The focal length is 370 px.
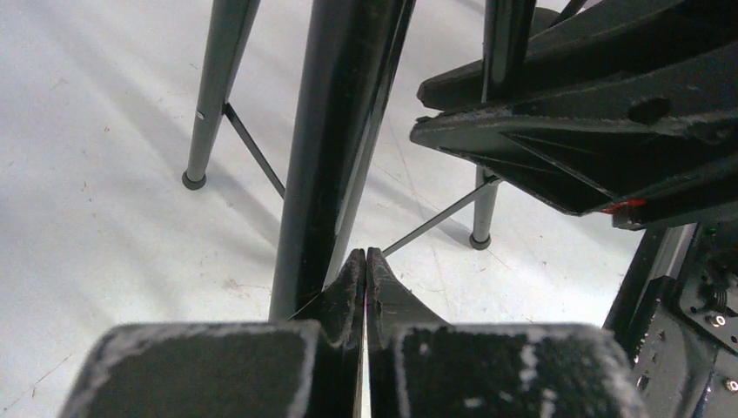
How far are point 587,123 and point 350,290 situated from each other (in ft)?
0.29

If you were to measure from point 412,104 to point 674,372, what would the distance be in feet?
1.14

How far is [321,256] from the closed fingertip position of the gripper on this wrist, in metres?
0.03

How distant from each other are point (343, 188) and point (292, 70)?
1.081 ft

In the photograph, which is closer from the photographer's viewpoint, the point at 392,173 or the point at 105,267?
the point at 105,267

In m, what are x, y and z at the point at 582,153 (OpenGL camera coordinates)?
(0.078, 0.021, -0.136)

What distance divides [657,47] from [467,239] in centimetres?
24.5

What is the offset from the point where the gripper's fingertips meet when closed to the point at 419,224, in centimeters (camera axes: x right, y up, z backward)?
(4.7, 0.5, -19.6)

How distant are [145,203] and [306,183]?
26.4 centimetres

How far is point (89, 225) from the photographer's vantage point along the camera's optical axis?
29.6cm

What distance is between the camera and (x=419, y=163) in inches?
14.75

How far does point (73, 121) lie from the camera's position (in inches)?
13.09

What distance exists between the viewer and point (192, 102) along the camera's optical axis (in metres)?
0.36

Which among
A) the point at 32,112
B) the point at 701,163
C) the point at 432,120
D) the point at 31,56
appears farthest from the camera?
the point at 31,56

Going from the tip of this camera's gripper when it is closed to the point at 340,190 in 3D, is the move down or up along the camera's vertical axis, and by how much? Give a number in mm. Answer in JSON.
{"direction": "up", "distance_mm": 24}

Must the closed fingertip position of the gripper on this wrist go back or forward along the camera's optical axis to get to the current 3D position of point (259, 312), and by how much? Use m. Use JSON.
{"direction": "forward", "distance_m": 0.140}

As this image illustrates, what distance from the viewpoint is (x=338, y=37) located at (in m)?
0.09

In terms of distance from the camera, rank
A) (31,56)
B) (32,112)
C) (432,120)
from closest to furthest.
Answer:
1. (432,120)
2. (32,112)
3. (31,56)

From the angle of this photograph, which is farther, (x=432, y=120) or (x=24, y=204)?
(x=24, y=204)

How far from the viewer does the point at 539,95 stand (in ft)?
0.41

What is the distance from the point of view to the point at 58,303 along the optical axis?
0.27m

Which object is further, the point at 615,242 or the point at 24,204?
the point at 615,242

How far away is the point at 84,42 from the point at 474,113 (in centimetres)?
42.2

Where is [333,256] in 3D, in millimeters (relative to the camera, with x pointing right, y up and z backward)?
(-13, -16, -130)

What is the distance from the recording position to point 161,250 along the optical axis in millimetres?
297

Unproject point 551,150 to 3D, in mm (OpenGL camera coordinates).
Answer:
(66, 22, -137)

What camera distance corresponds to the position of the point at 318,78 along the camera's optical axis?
9.4cm
